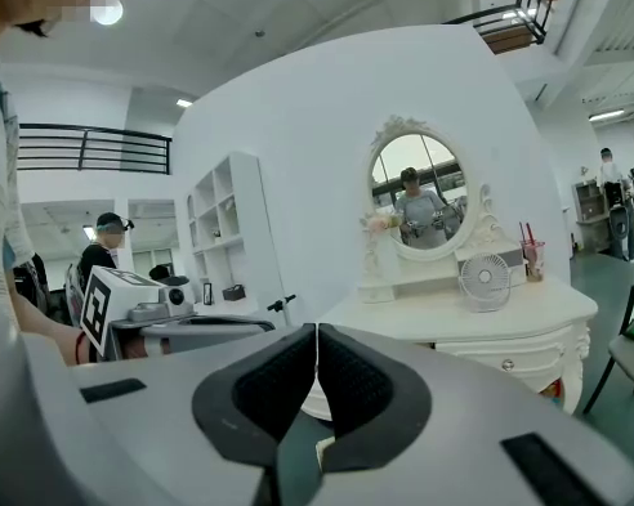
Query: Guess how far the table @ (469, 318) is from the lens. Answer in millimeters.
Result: 508 mm from the camera.
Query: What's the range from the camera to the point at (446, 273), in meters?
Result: Maybe 0.74 m.
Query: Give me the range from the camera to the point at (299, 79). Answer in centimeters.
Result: About 107 cm from the camera.
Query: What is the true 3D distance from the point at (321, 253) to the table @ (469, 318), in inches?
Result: Roughly 33 in in a straight line.
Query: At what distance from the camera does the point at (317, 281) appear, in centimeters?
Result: Its depth is about 124 cm.
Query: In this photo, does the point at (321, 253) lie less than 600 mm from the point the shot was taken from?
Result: nope
